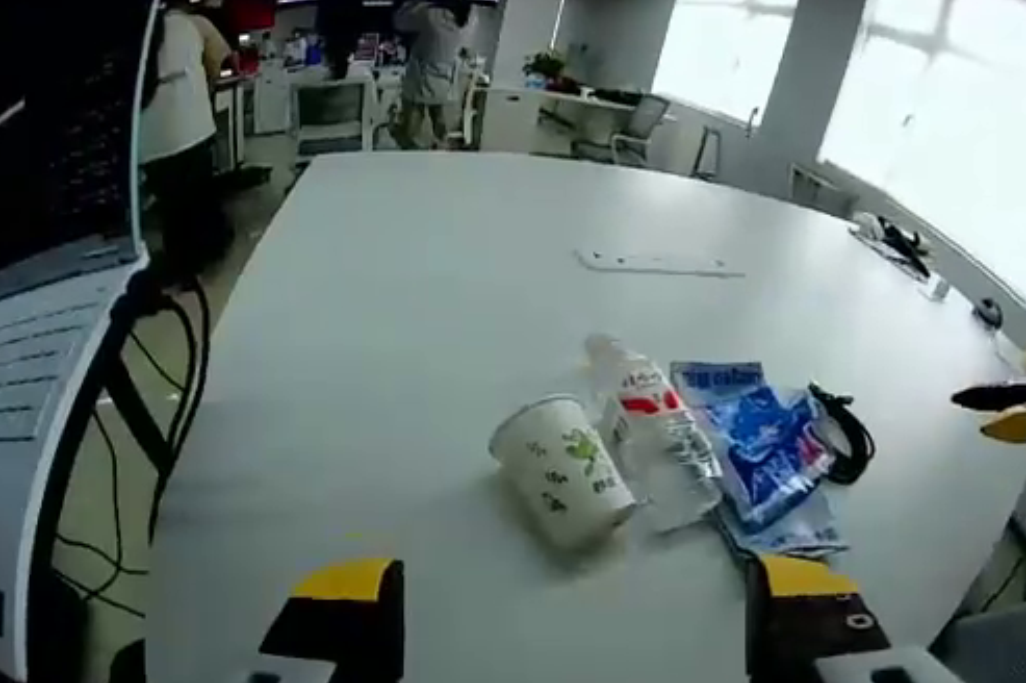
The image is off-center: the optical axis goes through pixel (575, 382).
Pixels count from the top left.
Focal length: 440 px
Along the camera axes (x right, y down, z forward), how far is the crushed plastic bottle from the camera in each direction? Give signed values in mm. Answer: (58, 51, 293)
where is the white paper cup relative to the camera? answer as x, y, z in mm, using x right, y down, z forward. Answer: (-10, 56, 250)
